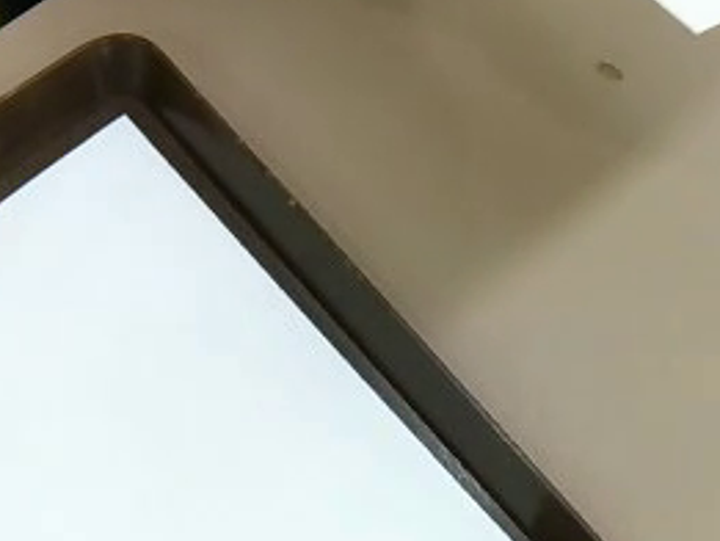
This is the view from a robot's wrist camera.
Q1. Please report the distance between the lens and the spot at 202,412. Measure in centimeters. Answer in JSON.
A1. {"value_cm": 46.6}

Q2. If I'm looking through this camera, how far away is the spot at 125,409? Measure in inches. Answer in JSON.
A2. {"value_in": 18.2}

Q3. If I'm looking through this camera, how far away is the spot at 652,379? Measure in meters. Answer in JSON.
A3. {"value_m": 0.509}

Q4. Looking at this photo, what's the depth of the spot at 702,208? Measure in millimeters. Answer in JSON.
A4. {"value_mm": 549}

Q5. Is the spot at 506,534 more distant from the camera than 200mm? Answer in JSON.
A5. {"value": true}

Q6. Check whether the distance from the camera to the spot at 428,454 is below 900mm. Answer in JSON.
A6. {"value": true}

